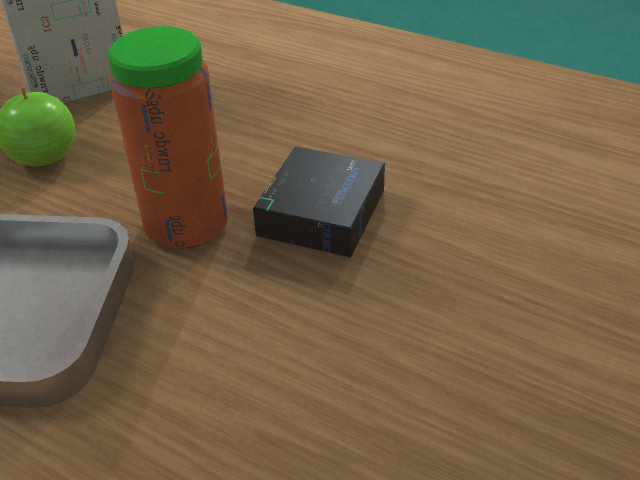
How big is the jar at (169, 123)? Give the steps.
Real size: about 15.2 cm
Edges: (148, 27), (196, 245)
Apparent size = sqrt((196 - 148)^2 + (245 - 27)^2) = 223 px
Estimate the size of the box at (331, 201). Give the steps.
Real size: about 8.0 cm
Edges: (267, 187), (373, 211)
Apparent size = sqrt((373 - 267)^2 + (211 - 187)^2) = 109 px
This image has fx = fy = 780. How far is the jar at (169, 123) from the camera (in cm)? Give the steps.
Distance = focal length * real size / apparent size = 780 * 15.2 / 223 = 53.2 cm
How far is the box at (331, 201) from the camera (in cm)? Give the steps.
Distance = focal length * real size / apparent size = 780 * 8.0 / 109 = 57.2 cm
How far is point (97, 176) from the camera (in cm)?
63.2
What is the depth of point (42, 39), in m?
0.677
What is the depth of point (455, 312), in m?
0.507
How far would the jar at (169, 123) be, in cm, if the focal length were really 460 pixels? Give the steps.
Distance = focal length * real size / apparent size = 460 * 15.2 / 223 = 31.4 cm
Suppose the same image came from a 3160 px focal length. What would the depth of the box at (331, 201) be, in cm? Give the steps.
Distance = focal length * real size / apparent size = 3160 * 8.0 / 109 = 231.9 cm
